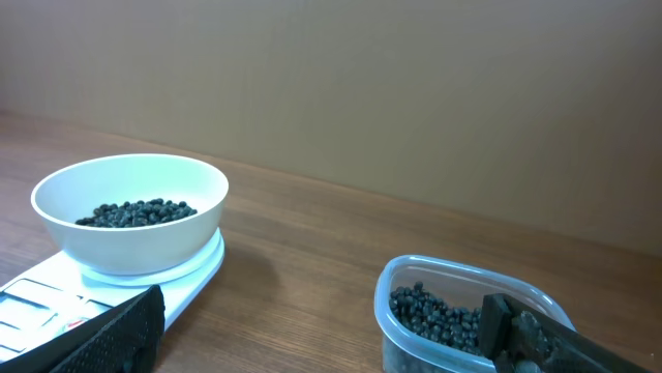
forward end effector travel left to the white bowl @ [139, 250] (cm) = 15.4
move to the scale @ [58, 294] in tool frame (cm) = 23.9 to the left; 13.8 down; 15.3 forward
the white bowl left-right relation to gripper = left
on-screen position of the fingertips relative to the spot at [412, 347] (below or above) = above
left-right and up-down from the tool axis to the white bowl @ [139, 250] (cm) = 15.6 to the left; 9.0 down
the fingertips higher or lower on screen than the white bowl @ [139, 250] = lower
